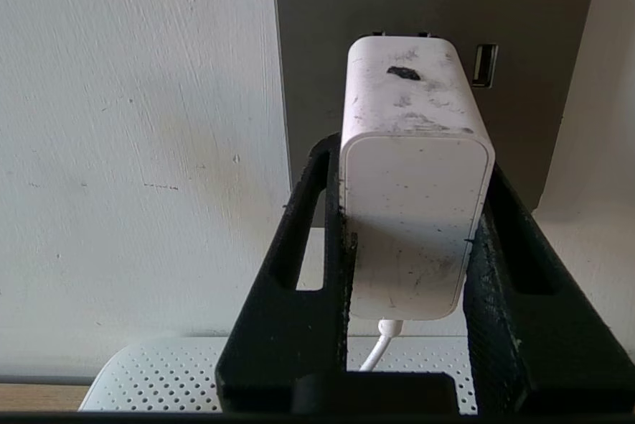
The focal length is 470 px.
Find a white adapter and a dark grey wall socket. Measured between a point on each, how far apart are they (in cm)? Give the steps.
White adapter: pixel (417, 157), depth: about 9.2 cm
Dark grey wall socket: pixel (506, 9), depth: about 13.9 cm
Offset in the image plane: about 5.6 cm
Depth offset = 13.9 - 9.2 = 4.7 cm
Straight-line distance = sqrt(offset in the image plane^2 + depth offset^2) = sqrt(5.6^2 + 4.7^2) = 7.3 cm
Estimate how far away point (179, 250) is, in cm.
20.6
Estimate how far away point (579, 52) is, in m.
0.15
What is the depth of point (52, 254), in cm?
21.1
